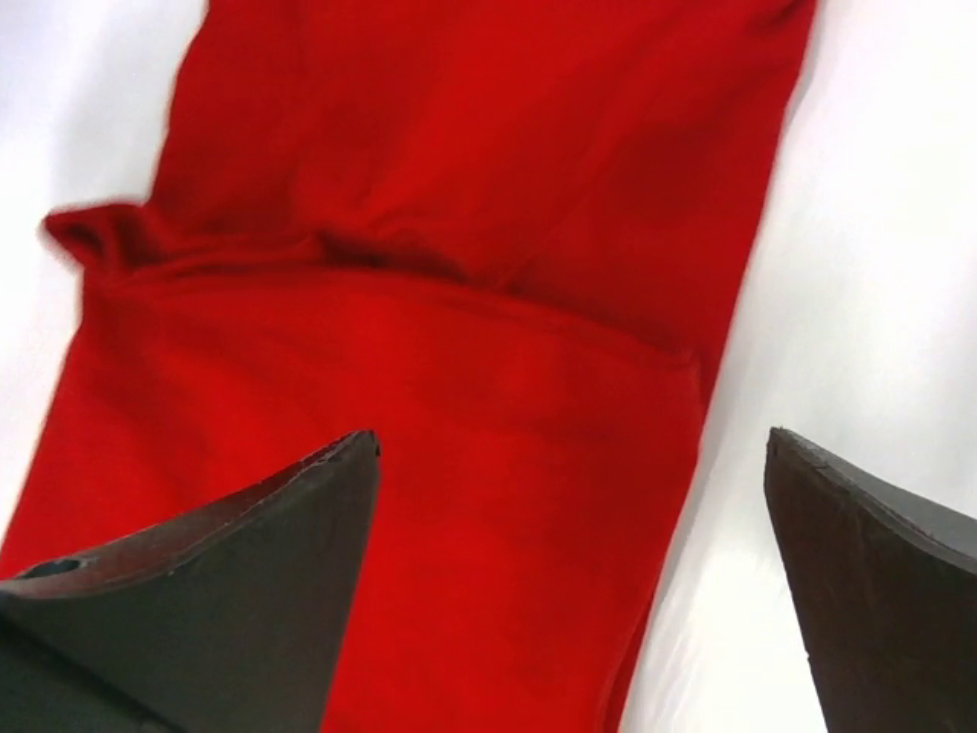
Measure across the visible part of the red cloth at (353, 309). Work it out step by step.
Physical span ≈ 24.6 cm
Edge pixels: (49, 229), (704, 402)
Span in the image = √((704 - 49)² + (402 - 229)²) = 677 px
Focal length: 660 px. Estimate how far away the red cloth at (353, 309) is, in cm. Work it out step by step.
Distance = focal length · physical span / span in the image = 660 · 24.6 / 677 = 24.0 cm
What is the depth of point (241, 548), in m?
0.088
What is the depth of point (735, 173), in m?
0.231
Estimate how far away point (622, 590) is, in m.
0.222
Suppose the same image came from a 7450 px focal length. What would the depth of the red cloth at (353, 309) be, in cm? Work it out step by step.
Distance = focal length · physical span / span in the image = 7450 · 24.6 / 677 = 270.7 cm
